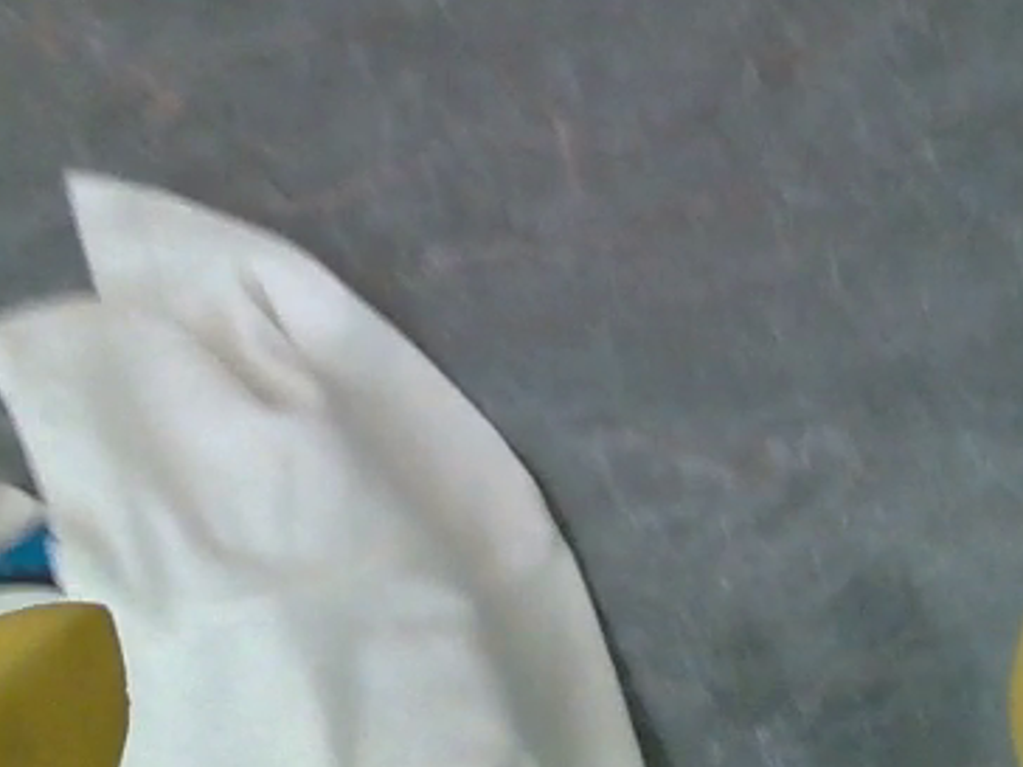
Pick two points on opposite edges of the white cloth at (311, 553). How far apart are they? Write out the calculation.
Actual size ≈ 13.8 cm
Opposite edges: (74, 597), (544, 510)
Apparent size = sqrt((544 - 74)^2 + (597 - 510)^2) = 478 px
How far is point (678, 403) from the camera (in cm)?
34.4
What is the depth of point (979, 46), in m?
0.356
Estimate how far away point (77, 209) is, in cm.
41.0
